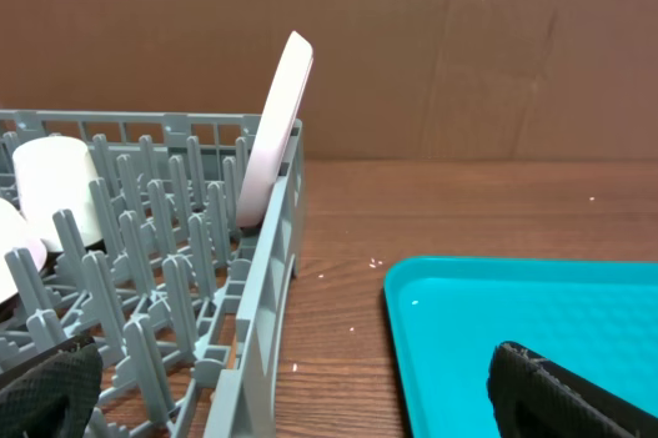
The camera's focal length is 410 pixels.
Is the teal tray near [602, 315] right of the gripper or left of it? Right.
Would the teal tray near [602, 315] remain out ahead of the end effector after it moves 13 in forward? No.
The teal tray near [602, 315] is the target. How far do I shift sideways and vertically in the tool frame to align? 10.0 in to the right, then 5.9 in down.
